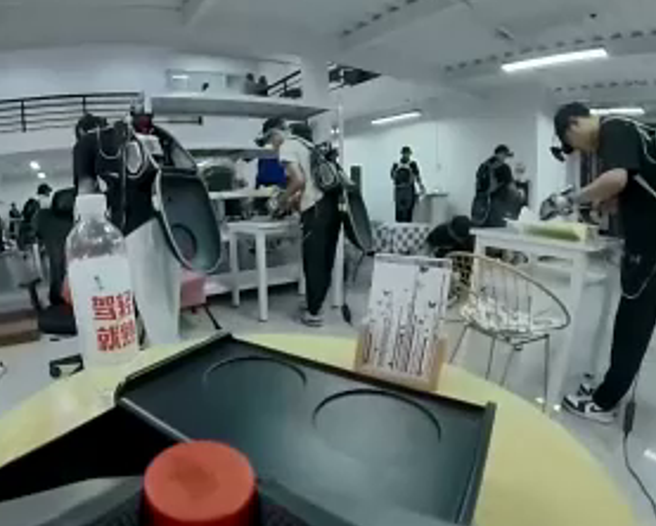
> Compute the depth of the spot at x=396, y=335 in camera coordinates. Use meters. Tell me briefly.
Looks like 0.437 metres.
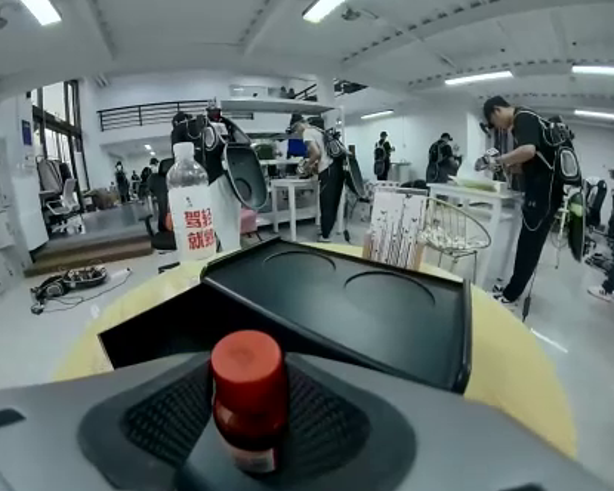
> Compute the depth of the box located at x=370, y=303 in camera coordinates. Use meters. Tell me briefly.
Looks like 0.193 metres.
